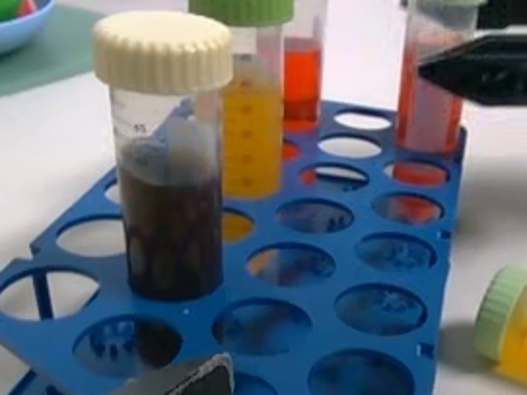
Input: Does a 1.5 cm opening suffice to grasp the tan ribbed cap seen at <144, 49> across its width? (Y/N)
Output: N
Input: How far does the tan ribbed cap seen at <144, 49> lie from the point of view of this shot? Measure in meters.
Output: Roughly 0.187 m from the viewpoint.
